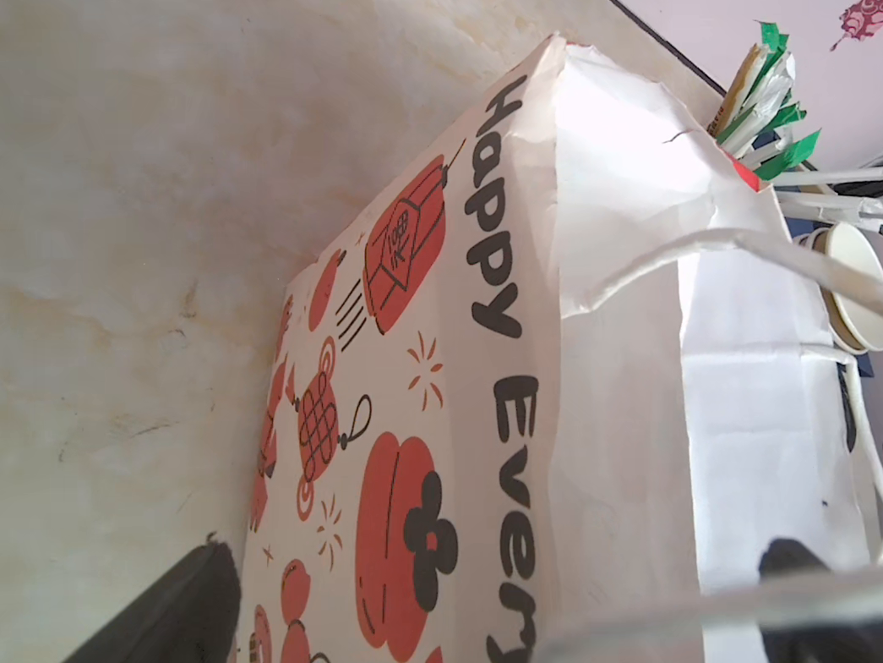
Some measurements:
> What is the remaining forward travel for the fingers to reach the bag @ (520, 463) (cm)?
2.9
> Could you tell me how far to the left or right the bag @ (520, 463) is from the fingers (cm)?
right 0.7
